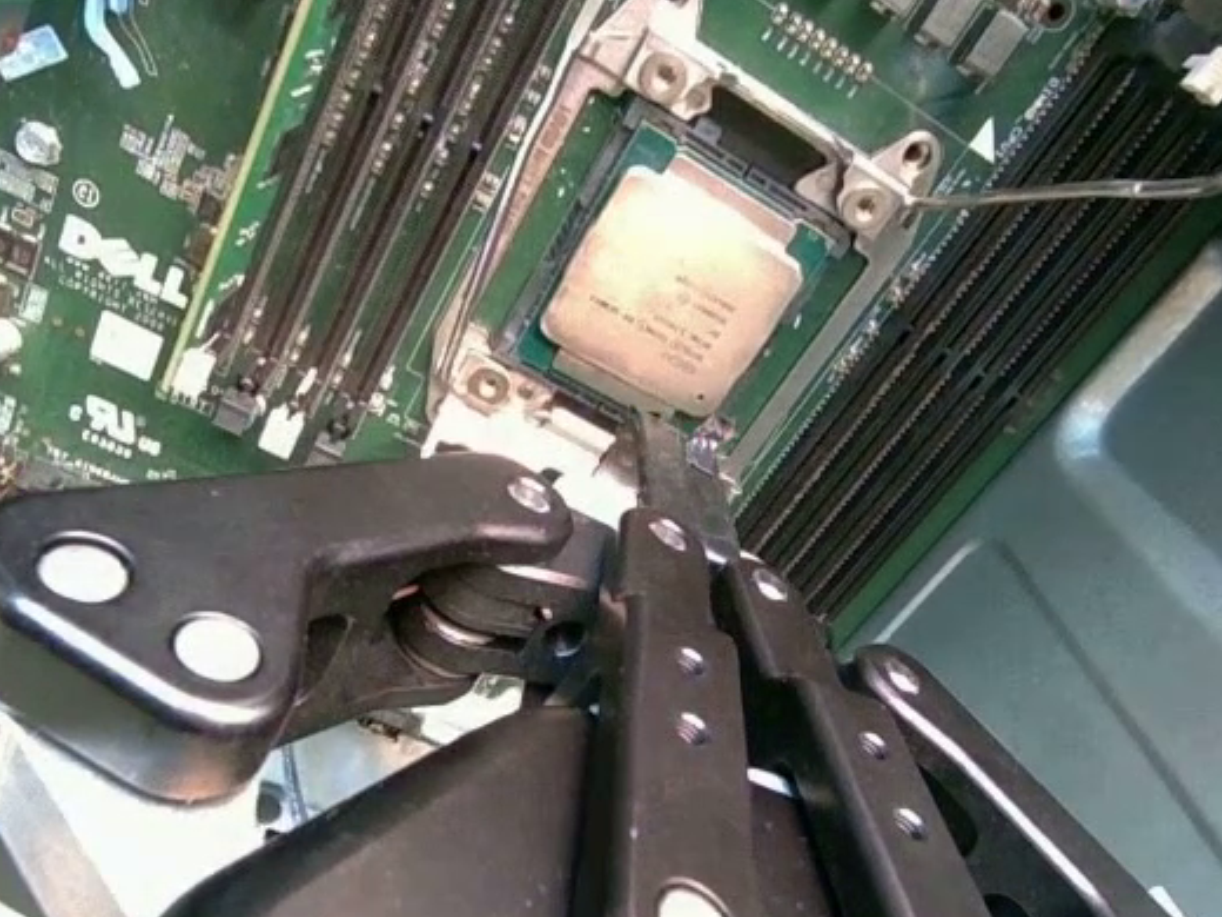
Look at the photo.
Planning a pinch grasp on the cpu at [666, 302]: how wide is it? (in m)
I'd estimate 0.043 meters.
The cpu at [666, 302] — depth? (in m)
Its depth is about 0.186 meters.
